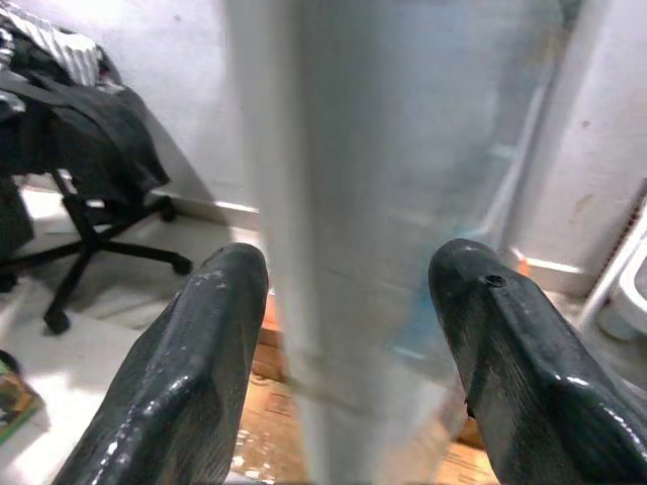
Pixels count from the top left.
viewer distance to the point at (x=95, y=57) ... 104.8 centimeters
3D dist the point at (x=560, y=421) to the point at (x=200, y=329) ... 5.3 centimeters
range to the point at (x=560, y=421) ... 5.6 centimeters
